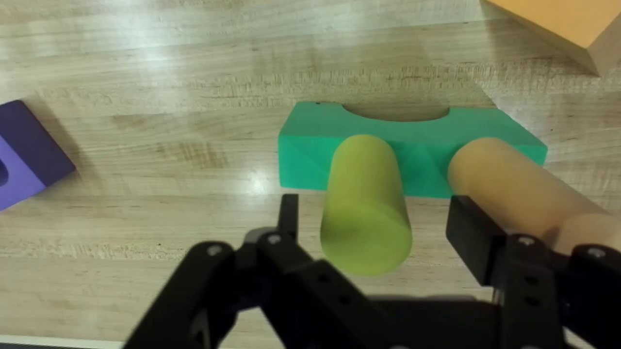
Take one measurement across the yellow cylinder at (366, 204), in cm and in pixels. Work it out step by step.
Real size ≈ 3.5 cm
Edges: (324, 204), (405, 204)
Size in the image = 405 − 324 = 81 px
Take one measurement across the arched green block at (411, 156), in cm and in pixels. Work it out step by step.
Real size ≈ 4.8 cm
Edges: (410, 195), (413, 122)
Size in the image = √((413 − 410)² + (195 − 122)²) = 73 px
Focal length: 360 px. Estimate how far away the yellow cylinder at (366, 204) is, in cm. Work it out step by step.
Distance from the camera = focal length × real size / size in the image = 360 × 3.5 / 81 = 15.6 cm
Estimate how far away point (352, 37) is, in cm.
25.2
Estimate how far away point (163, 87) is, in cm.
28.7
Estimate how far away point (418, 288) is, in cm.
34.7
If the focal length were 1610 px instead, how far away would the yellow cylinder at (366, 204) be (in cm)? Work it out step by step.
Distance from the camera = focal length × real size / size in the image = 1610 × 3.5 / 81 = 69.6 cm
